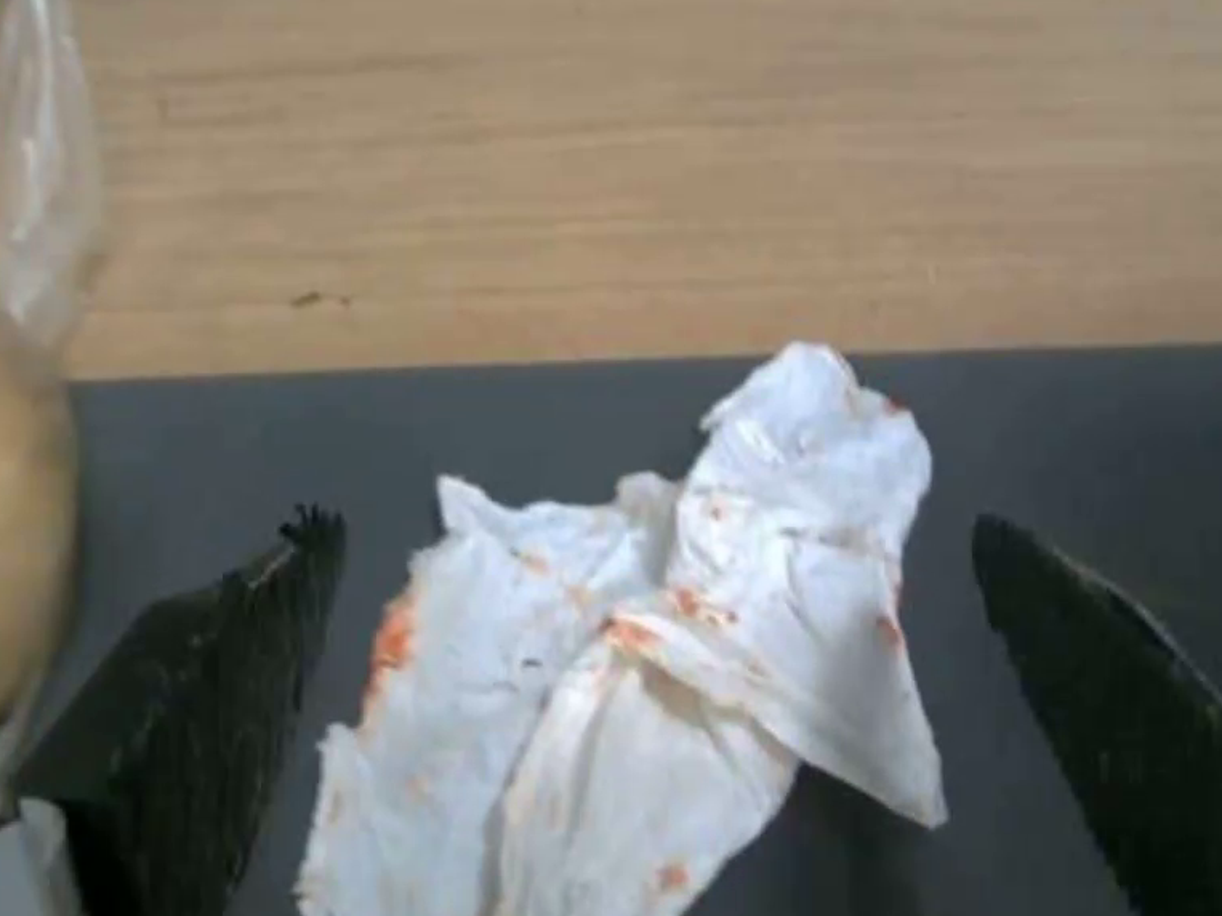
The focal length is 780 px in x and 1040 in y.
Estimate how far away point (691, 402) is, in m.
0.187
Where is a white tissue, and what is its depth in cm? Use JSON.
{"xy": [481, 881], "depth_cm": 12.0}
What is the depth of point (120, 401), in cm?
17.6
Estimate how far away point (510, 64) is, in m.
0.279
